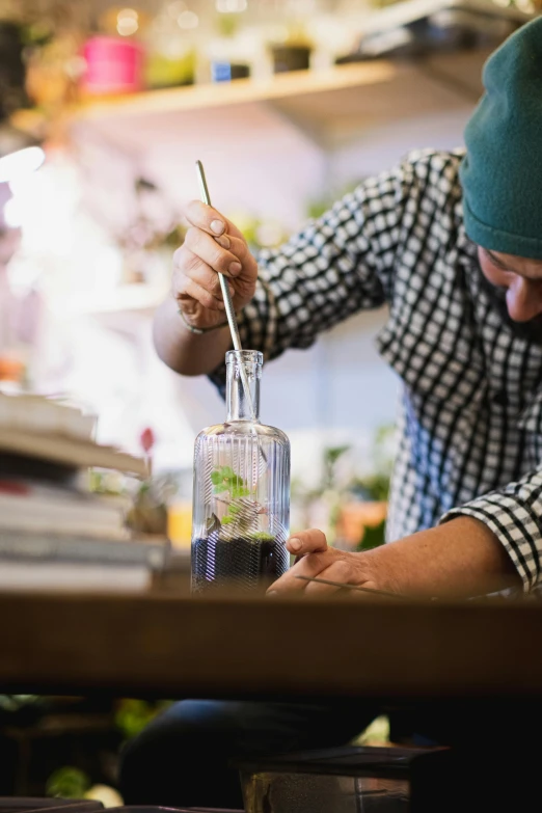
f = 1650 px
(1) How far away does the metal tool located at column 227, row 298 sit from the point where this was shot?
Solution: Roughly 1.61 metres
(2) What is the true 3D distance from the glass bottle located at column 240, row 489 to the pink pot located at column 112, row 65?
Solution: Roughly 2.08 metres
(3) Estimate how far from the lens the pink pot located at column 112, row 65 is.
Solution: Roughly 3.40 metres
